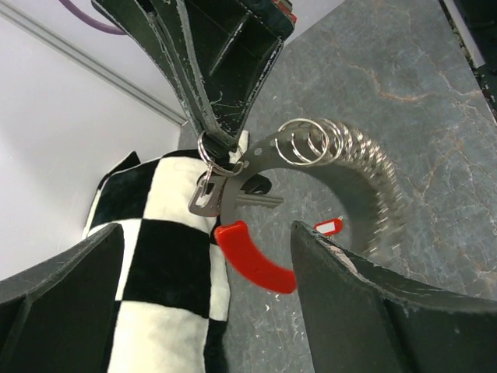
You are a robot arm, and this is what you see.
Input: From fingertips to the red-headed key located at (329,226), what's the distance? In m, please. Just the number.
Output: 0.399
